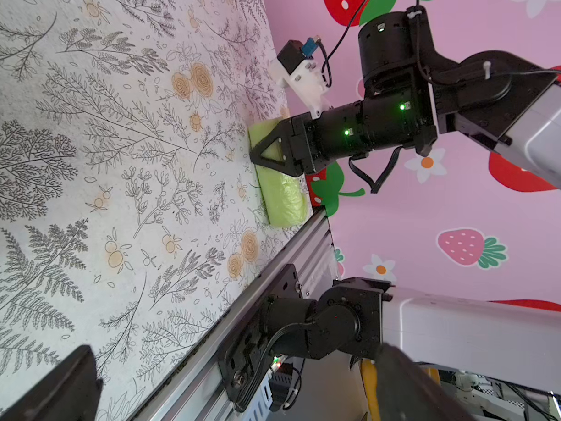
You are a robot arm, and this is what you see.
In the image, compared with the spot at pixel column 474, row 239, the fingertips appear lower.
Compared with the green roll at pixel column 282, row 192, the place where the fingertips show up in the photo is lower.
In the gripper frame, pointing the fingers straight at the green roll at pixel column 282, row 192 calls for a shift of 2 inches right and 5 inches down.
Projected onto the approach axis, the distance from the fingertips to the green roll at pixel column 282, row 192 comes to 12 inches.
